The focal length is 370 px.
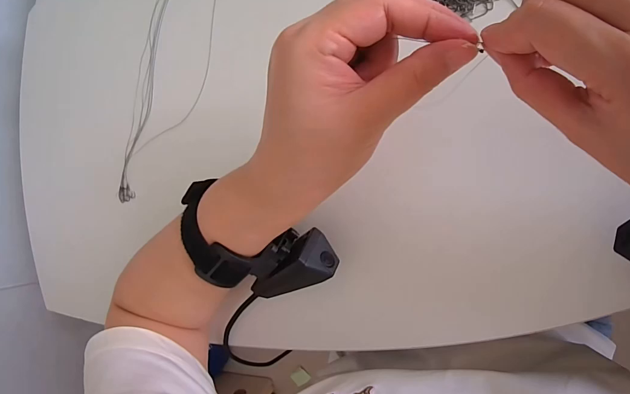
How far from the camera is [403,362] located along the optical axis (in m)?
0.309

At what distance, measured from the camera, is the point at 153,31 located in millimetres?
340

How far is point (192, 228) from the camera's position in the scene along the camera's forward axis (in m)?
0.223

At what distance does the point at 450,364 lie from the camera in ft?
0.927

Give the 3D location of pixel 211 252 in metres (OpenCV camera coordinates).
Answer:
(-0.062, 0.034, 0.215)

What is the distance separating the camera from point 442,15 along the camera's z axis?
0.139 meters

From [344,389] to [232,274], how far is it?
109 millimetres

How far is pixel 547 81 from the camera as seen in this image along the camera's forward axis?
0.118 meters

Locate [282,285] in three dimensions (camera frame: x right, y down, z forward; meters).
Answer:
(-0.024, 0.065, 0.267)

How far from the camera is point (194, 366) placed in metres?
0.253

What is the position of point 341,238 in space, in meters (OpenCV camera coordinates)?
(0.019, 0.030, 0.266)

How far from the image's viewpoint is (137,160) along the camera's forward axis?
14.31 inches

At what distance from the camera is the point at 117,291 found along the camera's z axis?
0.281 m

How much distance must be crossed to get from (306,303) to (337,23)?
0.217 metres
